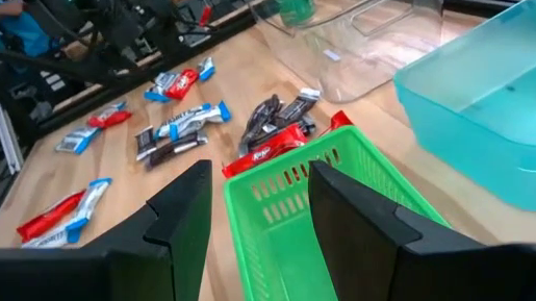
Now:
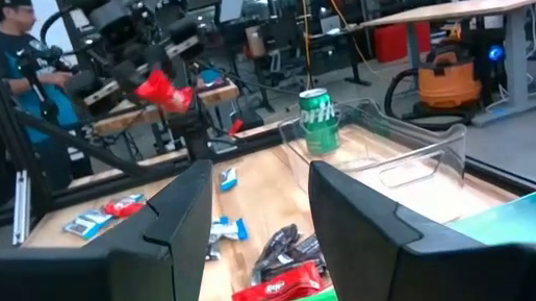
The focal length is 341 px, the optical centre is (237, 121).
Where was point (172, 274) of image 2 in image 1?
on the gripper
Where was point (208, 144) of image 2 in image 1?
[180, 38]
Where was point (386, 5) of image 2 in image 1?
out of view
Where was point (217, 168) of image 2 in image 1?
[193, 61]
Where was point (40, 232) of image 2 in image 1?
[34, 158]
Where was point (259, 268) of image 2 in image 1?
[245, 141]
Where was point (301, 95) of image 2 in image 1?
out of view
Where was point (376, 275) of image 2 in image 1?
on the gripper
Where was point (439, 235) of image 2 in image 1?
on the gripper
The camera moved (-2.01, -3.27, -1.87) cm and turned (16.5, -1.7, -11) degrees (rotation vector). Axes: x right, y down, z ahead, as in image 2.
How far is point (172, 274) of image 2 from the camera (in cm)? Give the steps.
Same point in image 1: it moves with the camera, so can't triangulate
Depth by eye ≈ 6.1 cm
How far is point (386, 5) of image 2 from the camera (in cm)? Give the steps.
Same point in image 1: out of view, so can't triangulate
Depth by eye ≈ 448.6 cm
